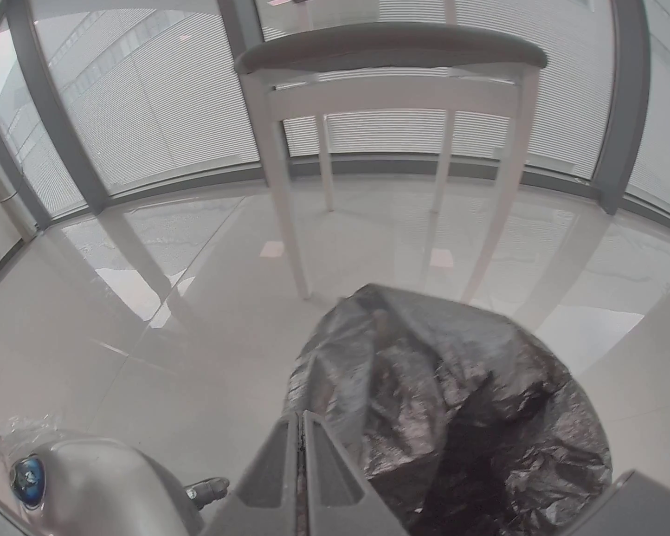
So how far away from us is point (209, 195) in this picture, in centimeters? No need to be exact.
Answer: about 102 centimeters
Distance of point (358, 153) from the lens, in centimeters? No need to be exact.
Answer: about 98 centimeters
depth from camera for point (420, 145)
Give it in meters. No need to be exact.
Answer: about 0.93 meters
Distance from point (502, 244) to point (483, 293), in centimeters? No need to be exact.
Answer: about 22 centimeters
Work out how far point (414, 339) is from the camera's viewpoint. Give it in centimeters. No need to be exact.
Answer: about 12 centimeters
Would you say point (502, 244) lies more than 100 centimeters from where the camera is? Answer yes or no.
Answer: no
